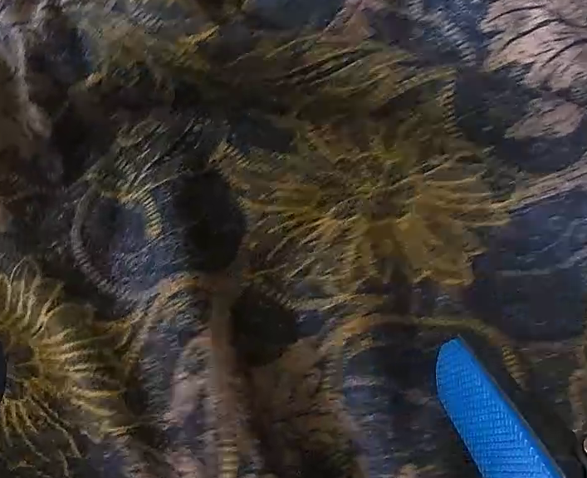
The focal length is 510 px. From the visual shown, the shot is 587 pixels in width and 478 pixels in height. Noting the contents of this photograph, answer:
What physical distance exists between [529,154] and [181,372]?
13.8 centimetres

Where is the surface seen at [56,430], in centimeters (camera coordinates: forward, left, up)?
(14.6, 7.4, -6.4)

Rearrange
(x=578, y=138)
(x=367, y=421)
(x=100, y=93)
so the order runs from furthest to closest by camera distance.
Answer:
(x=100, y=93)
(x=578, y=138)
(x=367, y=421)

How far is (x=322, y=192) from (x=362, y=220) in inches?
0.74

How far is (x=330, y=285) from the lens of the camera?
0.17m

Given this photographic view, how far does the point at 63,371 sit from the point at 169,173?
0.08m

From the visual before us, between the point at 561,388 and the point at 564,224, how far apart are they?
5.8 centimetres

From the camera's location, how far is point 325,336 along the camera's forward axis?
0.534ft

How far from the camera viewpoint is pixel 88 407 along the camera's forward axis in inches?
5.78

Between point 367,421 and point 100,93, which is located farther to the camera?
point 100,93

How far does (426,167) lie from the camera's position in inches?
7.20

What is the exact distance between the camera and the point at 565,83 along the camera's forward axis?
0.17 metres

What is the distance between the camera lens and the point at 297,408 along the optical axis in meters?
0.16

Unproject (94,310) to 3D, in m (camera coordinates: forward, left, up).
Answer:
(0.162, 0.066, -0.025)

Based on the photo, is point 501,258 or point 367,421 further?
point 501,258

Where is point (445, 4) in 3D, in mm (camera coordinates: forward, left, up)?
(184, -64, 91)

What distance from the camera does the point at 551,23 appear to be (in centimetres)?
17.0

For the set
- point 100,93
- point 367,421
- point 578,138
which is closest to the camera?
point 367,421

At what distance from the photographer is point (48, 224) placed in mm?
177

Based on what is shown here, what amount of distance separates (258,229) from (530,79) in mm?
120

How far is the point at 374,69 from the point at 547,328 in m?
0.11

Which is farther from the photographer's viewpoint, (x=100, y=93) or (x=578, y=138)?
(x=100, y=93)

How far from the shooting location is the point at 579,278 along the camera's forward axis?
16.3 cm
